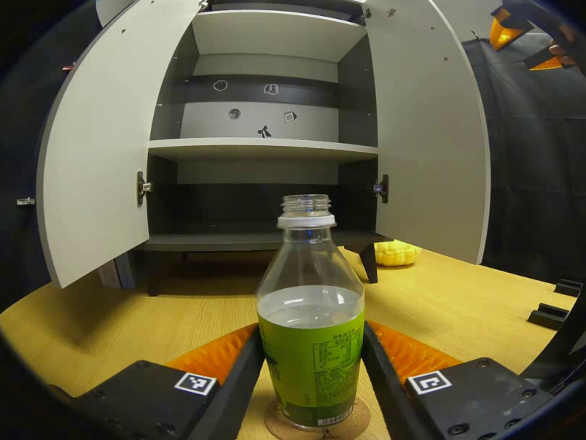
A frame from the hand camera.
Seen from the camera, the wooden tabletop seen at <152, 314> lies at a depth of 33 cm.
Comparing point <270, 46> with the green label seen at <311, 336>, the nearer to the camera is the green label seen at <311, 336>.
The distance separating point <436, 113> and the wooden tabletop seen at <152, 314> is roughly 62 cm.
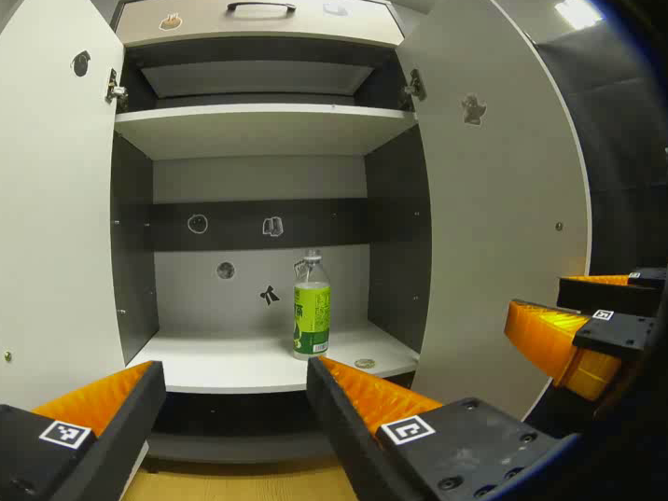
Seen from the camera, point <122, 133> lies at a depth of 35 cm.
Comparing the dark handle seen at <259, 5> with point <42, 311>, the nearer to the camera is point <42, 311>.
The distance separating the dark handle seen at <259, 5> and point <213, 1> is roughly 8 cm.
